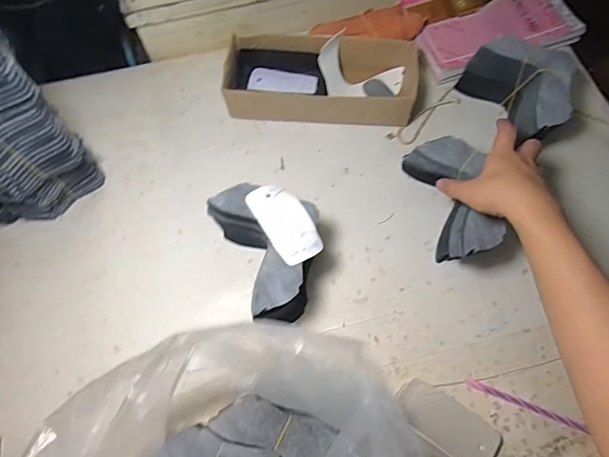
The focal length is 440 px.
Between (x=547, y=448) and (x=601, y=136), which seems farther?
(x=601, y=136)

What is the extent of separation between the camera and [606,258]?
0.60 meters

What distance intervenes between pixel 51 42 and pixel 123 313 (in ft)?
4.70

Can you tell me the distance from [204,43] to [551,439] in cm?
73.6

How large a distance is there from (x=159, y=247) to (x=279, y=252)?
8.01 inches

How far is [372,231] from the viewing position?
0.61 meters

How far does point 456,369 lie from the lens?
0.54m

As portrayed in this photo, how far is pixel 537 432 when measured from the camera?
0.50m

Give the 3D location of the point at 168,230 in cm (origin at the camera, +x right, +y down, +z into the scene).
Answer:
(-19.0, 0.2, 61.4)

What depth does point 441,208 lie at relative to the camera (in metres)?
0.62

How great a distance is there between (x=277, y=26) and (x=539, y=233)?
0.54 m

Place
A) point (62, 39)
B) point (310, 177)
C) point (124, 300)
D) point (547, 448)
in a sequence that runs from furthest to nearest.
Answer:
point (62, 39)
point (310, 177)
point (124, 300)
point (547, 448)

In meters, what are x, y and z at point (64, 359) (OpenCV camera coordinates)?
(-0.301, 0.164, 0.551)

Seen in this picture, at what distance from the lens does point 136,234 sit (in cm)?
61.2

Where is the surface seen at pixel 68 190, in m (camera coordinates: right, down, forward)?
(-0.323, -0.052, 0.603)

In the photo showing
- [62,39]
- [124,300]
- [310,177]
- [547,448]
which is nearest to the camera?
[547,448]

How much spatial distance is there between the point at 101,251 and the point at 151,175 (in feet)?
0.43

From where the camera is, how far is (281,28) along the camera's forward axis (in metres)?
0.73

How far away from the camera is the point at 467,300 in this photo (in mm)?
569

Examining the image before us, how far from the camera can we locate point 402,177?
25.24 inches

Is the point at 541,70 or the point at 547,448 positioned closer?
the point at 547,448

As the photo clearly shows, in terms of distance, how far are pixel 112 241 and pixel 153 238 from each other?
2.18 inches
